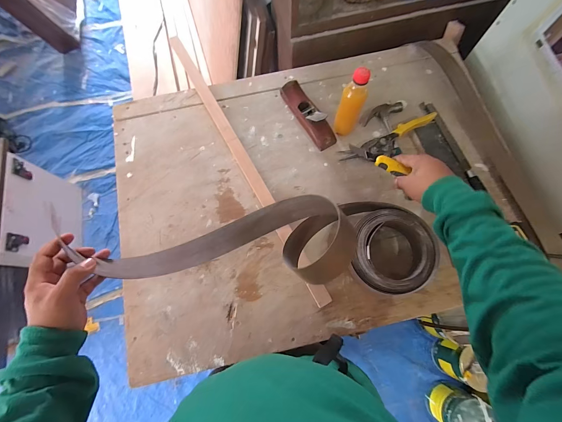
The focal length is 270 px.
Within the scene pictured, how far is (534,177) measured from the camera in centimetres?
66.0

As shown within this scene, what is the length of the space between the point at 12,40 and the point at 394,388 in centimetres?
293.9

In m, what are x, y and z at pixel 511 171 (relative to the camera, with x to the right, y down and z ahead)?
(0.521, -0.089, 0.608)

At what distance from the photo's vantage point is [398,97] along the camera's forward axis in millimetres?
700

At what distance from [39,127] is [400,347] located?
7.158 feet

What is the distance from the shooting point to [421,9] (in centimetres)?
76.3

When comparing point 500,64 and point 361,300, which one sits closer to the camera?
point 361,300

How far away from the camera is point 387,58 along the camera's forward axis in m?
0.730

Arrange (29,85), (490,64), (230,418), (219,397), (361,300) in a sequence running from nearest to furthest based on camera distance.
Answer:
(230,418)
(219,397)
(361,300)
(490,64)
(29,85)

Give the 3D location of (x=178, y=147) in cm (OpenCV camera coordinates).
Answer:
(-25.2, -15.6, 66.3)

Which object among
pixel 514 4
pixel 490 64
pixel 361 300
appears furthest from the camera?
pixel 490 64

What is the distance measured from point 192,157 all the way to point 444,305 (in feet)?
2.108

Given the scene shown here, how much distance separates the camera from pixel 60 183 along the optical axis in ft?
4.192

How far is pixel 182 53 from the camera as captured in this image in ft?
2.318

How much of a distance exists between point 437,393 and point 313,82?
128.1 centimetres

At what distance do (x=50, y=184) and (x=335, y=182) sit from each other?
51.98 inches

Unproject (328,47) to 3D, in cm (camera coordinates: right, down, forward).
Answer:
(13.5, -46.8, 76.8)

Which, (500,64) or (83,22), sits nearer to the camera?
(500,64)

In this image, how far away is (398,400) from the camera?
1.126m

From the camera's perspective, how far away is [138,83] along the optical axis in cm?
158.2

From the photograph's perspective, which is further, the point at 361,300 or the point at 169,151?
the point at 169,151

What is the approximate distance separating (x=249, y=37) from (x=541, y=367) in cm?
105.3

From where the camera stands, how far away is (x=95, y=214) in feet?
4.561
